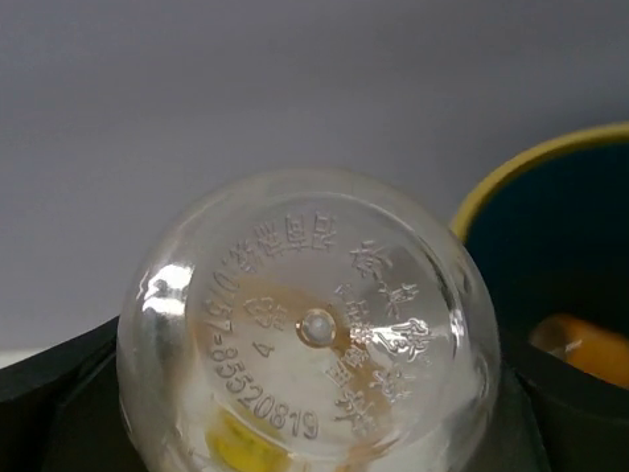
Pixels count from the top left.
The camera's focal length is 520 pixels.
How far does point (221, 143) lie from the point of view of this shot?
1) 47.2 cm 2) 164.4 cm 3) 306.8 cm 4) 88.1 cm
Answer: 1)
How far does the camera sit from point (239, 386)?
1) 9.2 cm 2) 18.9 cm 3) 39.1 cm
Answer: 1)
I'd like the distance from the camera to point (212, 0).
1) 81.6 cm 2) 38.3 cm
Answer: 2)
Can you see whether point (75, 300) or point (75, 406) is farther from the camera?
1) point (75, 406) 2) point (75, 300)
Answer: 2)
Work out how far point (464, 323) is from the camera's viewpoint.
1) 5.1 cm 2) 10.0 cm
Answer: 2)
